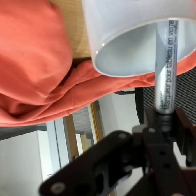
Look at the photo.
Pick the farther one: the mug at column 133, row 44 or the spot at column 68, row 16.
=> The spot at column 68, row 16.
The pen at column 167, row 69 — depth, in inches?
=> 5.6 inches.
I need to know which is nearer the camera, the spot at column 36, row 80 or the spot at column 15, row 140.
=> The spot at column 36, row 80.
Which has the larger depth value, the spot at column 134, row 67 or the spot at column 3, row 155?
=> The spot at column 3, row 155.
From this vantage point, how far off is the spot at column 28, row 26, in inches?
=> 9.2 inches.
